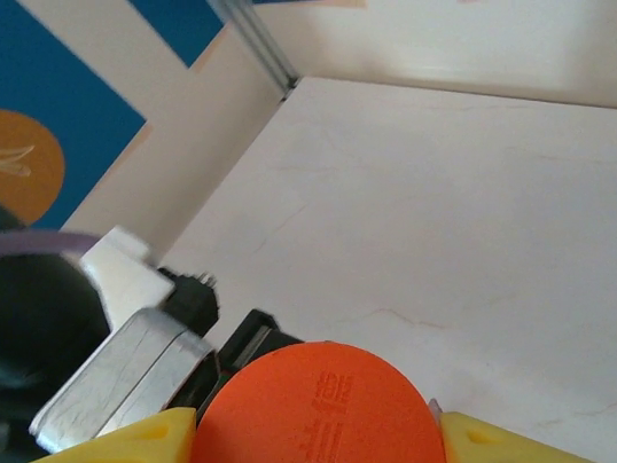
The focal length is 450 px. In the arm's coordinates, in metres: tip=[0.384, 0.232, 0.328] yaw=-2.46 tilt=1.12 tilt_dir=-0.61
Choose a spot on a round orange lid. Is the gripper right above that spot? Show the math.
Round orange lid: pixel (317, 453)
Spot straight below the gripper: (319, 436)
Offset right in the image: about 0.006 m
Offset up in the image: about -0.006 m
Image right, in the arm's axes = (cos(yaw), sin(yaw)) = (cos(-2.46), sin(-2.46)) = (-0.777, -0.630)
Image up, in the arm's axes = (-sin(yaw), cos(yaw)) = (0.630, -0.777)
Move = offset right * image right + offset up * image up = 0.006 * (-0.777, -0.630) + (-0.006) * (0.630, -0.777) = (-0.008, 0.001) m
Goal = tip + move = (0.384, 0.232) + (-0.008, 0.001) = (0.376, 0.233) m
Length of the move = sqrt((-0.008)^2 + 0.001^2) = 0.008 m
Lined up (within 0.02 m)? 0.008 < 0.02, so yes
